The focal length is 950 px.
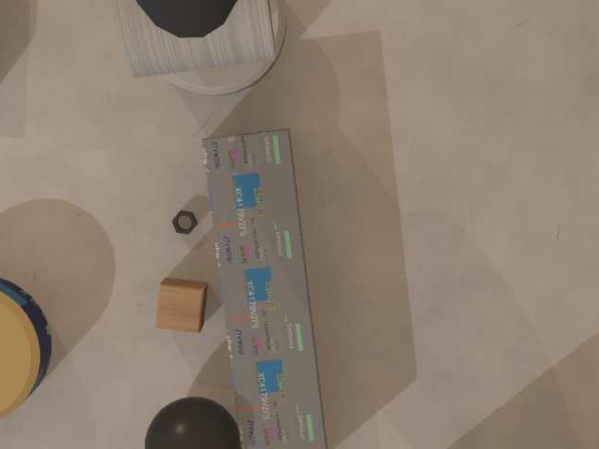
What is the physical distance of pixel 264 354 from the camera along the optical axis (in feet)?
1.765

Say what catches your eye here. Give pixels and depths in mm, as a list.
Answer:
- nut [179, 227]: 563 mm
- cube [182, 305]: 547 mm

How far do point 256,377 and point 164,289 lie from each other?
0.074 meters

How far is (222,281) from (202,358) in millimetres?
68

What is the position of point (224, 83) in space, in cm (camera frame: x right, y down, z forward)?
(-4.2, -7.8, 52.4)

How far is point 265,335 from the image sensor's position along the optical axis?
53.7 cm

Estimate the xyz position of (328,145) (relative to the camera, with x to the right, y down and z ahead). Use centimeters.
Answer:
(1.7, -4.7, 56.3)

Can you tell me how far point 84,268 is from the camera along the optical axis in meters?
0.571

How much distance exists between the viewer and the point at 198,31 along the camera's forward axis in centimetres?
41.2

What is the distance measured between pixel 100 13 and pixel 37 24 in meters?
0.038

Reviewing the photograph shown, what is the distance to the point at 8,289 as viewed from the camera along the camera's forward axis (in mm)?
552

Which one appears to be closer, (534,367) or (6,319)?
(6,319)

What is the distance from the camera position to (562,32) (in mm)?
556

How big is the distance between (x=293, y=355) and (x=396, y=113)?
0.508 ft

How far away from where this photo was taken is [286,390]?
21.27 inches

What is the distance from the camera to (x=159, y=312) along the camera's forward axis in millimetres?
547
